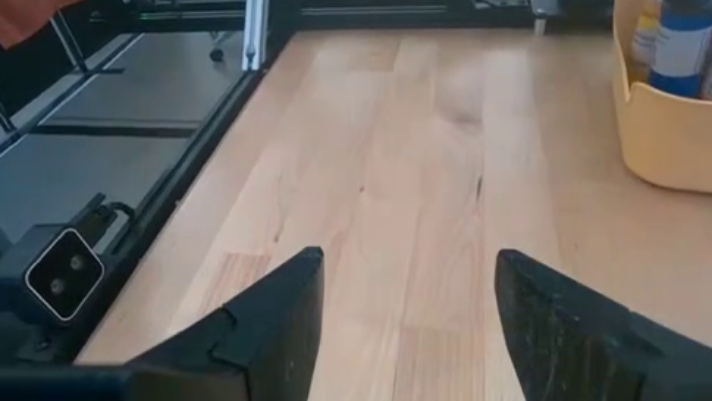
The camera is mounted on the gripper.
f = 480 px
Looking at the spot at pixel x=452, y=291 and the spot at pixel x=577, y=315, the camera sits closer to the spot at pixel x=577, y=315.
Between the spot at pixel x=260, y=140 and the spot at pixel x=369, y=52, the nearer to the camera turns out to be the spot at pixel x=260, y=140.
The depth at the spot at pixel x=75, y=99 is 2.26 m.
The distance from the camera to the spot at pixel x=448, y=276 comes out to 0.29 m.
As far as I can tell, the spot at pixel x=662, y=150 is 0.31 m from the camera.
